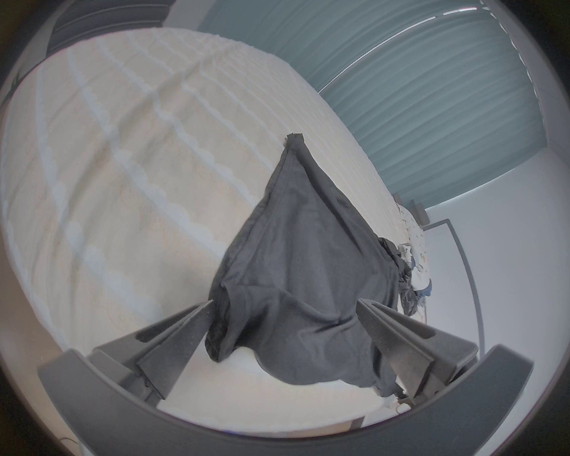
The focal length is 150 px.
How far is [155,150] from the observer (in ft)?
0.391

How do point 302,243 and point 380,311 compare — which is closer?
point 380,311

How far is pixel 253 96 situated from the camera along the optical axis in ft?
0.905

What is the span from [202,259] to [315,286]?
0.142 m

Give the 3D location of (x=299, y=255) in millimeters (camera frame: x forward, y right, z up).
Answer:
(197, 19, -36)

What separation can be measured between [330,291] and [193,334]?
0.188 m

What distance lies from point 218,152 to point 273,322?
0.205m

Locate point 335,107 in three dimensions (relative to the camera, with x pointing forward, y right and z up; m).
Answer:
(1.154, 0.470, 1.106)

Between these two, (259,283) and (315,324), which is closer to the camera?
(259,283)

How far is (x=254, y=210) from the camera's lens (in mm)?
179

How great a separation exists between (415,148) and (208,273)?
182.2 cm

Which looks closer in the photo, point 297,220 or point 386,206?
point 297,220

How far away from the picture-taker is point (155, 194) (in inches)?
4.42

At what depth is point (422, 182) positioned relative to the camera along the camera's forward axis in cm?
127.8

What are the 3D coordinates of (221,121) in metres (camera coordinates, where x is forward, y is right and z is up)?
(0.191, -0.094, 0.157)

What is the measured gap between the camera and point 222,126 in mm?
189

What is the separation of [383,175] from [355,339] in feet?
5.562

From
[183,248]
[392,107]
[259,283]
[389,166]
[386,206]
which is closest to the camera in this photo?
[183,248]

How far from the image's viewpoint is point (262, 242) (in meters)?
0.165

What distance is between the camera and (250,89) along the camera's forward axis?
0.916ft

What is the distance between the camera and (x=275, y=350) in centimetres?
12.6

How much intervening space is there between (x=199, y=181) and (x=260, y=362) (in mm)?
190

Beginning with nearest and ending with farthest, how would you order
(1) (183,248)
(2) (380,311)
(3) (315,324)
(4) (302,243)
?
(2) (380,311)
(1) (183,248)
(3) (315,324)
(4) (302,243)
